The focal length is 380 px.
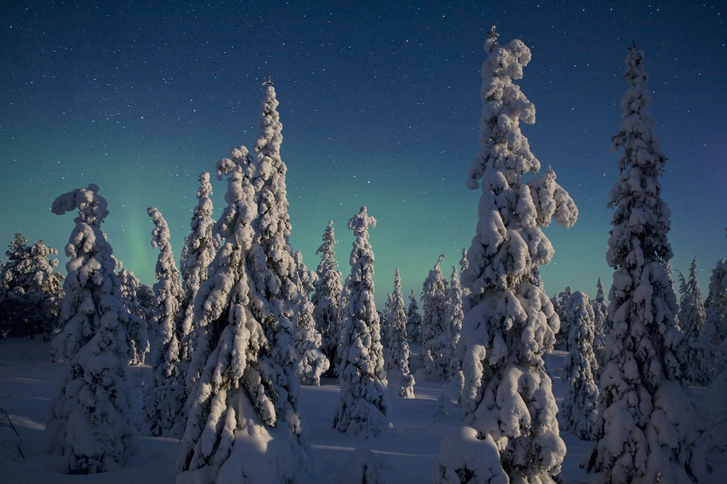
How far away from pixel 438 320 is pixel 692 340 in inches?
1728

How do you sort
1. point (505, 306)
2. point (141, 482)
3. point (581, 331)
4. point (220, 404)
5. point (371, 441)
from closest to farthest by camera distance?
point (505, 306)
point (220, 404)
point (141, 482)
point (371, 441)
point (581, 331)

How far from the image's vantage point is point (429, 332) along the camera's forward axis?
5725 cm

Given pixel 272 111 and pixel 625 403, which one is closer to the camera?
pixel 625 403

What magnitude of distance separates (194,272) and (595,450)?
20606 millimetres

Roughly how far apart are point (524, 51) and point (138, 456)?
69.0 ft

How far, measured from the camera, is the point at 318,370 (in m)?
40.7

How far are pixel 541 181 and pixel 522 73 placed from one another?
10.8ft

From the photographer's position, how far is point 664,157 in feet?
44.5

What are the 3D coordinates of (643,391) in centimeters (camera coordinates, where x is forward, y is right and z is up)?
(1295, 951, -508)

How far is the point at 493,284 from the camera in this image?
33.2ft

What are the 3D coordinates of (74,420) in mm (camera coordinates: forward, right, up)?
(14492, -10973, -6808)

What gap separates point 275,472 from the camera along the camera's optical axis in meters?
11.8

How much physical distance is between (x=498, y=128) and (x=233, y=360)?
1047 cm

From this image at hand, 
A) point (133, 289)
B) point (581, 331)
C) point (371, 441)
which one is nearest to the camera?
point (371, 441)

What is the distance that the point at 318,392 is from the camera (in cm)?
3659

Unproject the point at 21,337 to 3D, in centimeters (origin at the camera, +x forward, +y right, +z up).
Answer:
(5306, -4760, -1332)

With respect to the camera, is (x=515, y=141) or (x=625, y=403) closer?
(x=515, y=141)

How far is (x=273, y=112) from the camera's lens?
1593 centimetres

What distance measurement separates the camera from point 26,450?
50.6 ft

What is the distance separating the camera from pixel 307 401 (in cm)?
3347

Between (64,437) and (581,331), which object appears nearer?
(64,437)

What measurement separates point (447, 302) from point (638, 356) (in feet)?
133
